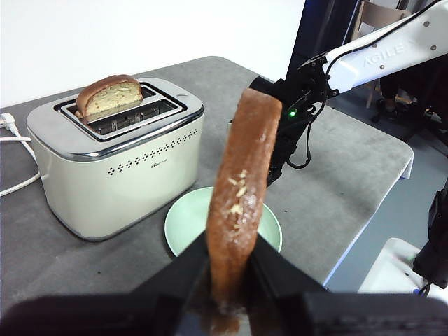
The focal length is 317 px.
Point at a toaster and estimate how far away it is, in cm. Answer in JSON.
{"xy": [113, 168], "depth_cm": 42.1}
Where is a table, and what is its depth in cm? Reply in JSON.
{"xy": [336, 161], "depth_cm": 79.1}
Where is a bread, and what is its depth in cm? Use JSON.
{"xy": [239, 203], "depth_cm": 9.4}
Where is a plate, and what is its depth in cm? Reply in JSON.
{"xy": [183, 222], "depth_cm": 55.1}
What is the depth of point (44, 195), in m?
0.562
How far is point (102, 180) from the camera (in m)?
0.423
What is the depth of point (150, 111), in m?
0.495
